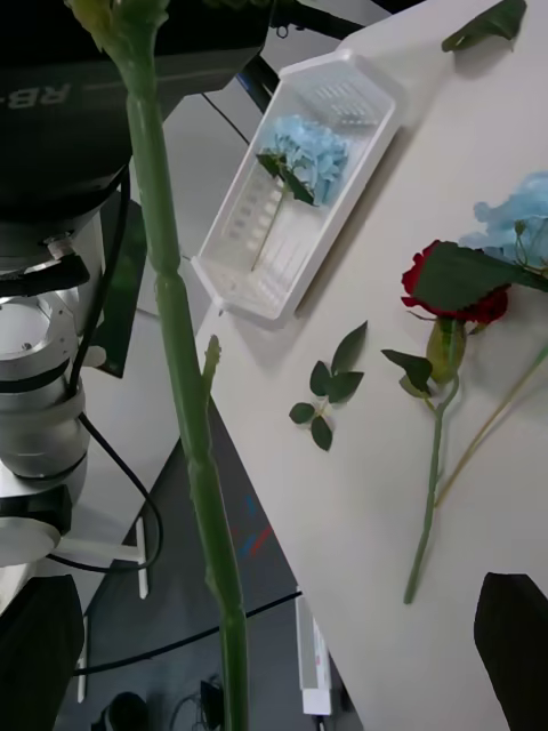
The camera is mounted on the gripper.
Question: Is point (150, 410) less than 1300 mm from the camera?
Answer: Nope.

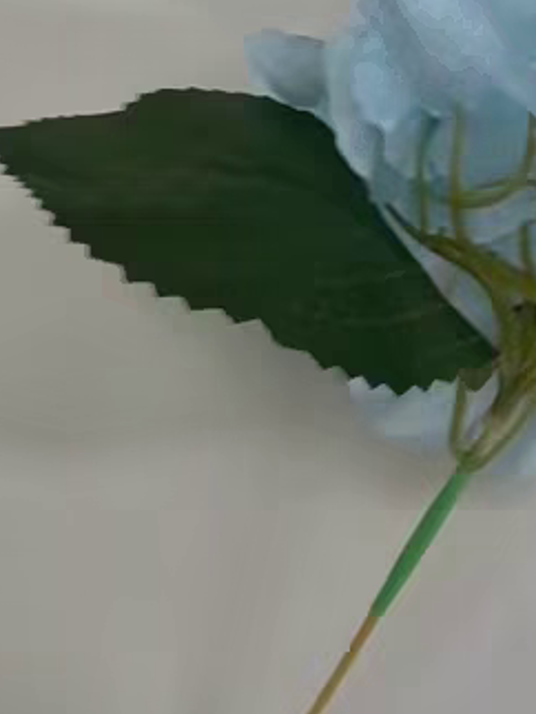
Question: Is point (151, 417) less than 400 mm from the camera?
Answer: Yep.

